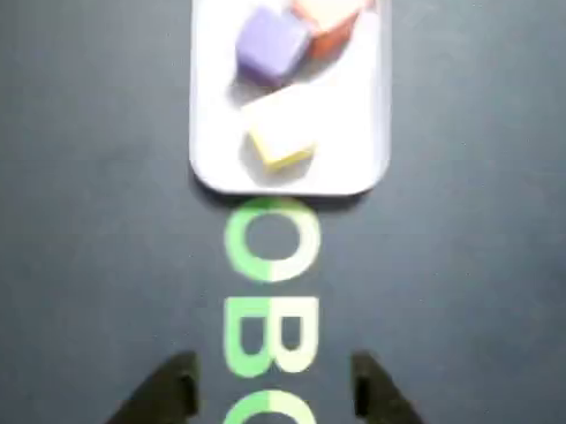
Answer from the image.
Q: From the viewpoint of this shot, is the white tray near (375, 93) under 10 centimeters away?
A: no
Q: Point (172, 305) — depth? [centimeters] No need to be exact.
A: In this image, the depth of point (172, 305) is roughly 17 centimeters.
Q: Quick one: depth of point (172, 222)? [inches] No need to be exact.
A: The estimated depth of point (172, 222) from the camera is 7 inches.
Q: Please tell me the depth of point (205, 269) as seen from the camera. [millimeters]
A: Point (205, 269) appears at a camera distance of 170 millimeters.
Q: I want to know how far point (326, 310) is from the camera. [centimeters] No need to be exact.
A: Point (326, 310) has a depth from the camera of 17 centimeters.
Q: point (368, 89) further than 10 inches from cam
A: no
